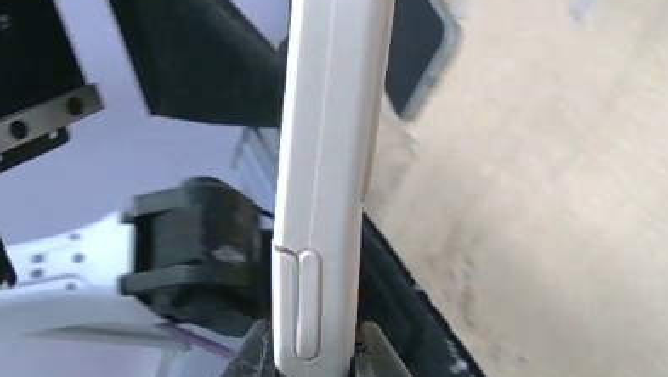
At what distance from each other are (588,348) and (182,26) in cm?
22.5

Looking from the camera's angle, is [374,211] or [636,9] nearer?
[636,9]

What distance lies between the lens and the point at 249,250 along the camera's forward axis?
0.449 metres

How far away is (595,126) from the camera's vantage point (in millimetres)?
344

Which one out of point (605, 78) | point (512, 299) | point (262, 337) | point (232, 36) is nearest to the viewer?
point (262, 337)

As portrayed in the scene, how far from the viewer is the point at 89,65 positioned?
0.686m

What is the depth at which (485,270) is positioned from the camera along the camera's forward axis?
39.6 cm

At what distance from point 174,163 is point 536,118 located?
0.467m

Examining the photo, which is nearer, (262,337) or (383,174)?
(262,337)

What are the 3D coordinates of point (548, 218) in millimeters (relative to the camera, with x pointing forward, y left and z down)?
(360, -104, 15)

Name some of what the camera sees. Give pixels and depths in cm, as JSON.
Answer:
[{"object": "white phone case", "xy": [330, 95], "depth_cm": 10.0}]

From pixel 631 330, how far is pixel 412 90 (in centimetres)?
23.2

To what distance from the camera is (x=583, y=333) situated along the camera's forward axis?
1.071 feet

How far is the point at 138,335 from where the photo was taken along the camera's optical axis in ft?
2.928

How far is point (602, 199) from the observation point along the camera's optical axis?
332 millimetres

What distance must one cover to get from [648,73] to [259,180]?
452 millimetres

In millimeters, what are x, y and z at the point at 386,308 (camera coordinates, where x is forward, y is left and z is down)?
(455, -33, 75)

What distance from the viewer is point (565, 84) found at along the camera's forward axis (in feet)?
1.209
